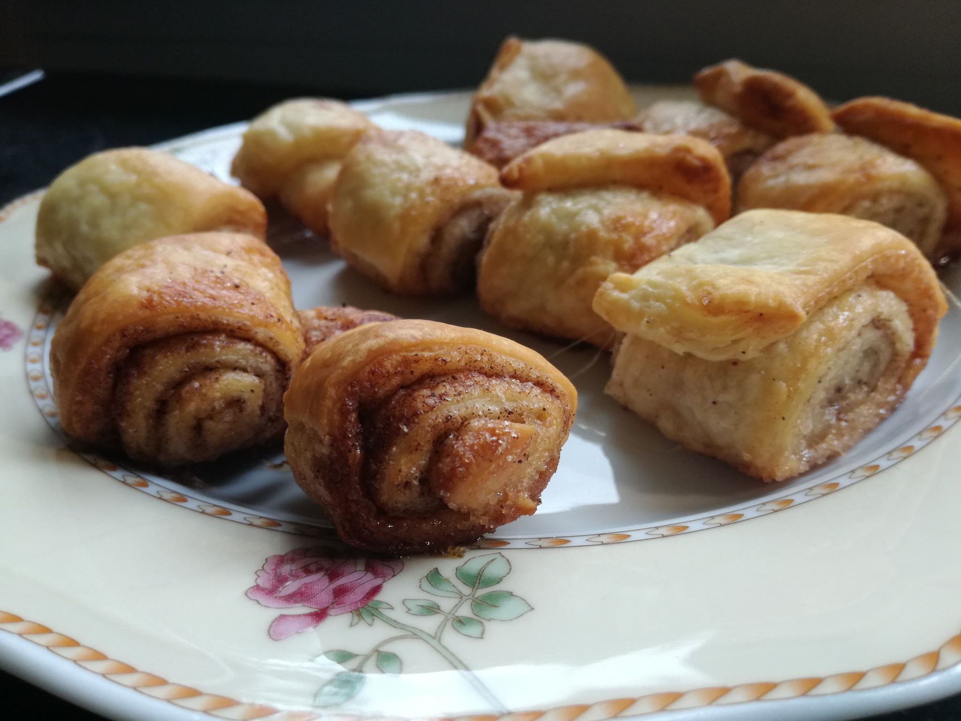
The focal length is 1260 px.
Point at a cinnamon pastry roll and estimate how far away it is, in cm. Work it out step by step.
Location: (773, 337)
Opposite edges: (614, 369), (946, 303)
Size in the image = sqrt((946 - 614)^2 + (369 - 303)^2) = 338 px
True size: about 5.2 cm
Distance = focal length * true size / size in the image = 1260 * 5.2 / 338 = 19.4 cm
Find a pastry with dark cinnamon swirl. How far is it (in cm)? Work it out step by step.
Location: (426, 433)
Opposite edges: (285, 441), (570, 424)
Size in the image = sqrt((570 - 285)^2 + (441 - 424)^2) = 286 px
True size: about 3.8 cm
Distance = focal length * true size / size in the image = 1260 * 3.8 / 286 = 16.7 cm
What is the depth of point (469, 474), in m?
0.17
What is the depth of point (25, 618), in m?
0.16
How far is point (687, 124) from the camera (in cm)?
26.6
